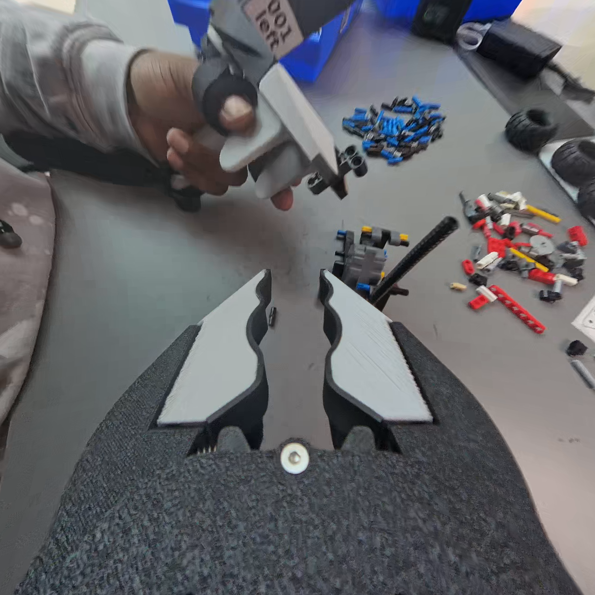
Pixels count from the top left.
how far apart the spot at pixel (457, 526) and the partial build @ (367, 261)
6 inches.
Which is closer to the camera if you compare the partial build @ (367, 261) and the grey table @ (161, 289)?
The partial build.
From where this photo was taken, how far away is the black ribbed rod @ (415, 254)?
5 inches.
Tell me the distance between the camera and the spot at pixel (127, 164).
10 inches.
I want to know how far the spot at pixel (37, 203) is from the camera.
9 inches.
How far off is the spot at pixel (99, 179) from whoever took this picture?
10 inches.
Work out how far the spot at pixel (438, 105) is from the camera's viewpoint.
13 inches.
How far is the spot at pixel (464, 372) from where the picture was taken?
8 inches.
